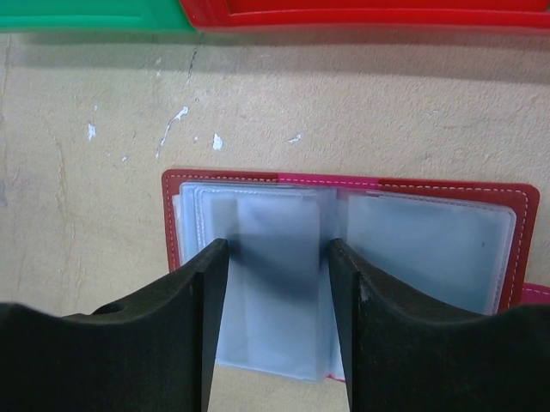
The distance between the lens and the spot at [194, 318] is 92 mm.
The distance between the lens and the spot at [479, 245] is 133 mm.
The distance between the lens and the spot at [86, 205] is 187 mm.
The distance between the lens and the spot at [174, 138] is 161 mm.
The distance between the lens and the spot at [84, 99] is 168 mm.
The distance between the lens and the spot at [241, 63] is 143 mm.
